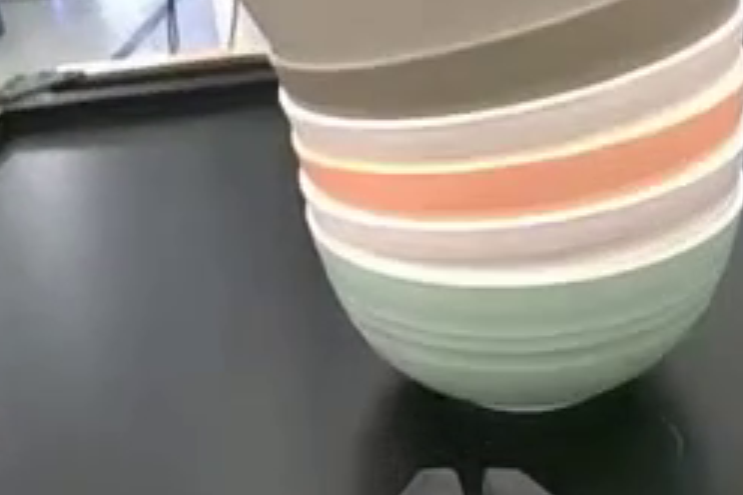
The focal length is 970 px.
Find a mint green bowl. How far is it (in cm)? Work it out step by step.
Location: (525, 340)
Opposite edges: (351, 320), (715, 287)
Apparent size = √((715 - 351)² + (320 - 287)²) = 365 px
Physical size ≈ 11.3 cm
Depth = focal length × physical size / apparent size = 970 × 11.3 / 365 = 30.0 cm
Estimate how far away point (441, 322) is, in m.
0.279
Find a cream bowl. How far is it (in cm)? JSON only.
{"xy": [564, 235], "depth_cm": 26.1}
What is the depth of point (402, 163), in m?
0.264
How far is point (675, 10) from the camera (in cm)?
24.5
